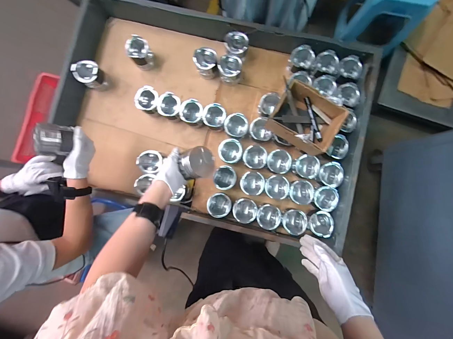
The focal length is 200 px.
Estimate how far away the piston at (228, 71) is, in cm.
75.7
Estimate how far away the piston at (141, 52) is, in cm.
75.5
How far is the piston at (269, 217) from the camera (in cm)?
71.5
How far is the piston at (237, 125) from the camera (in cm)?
74.3
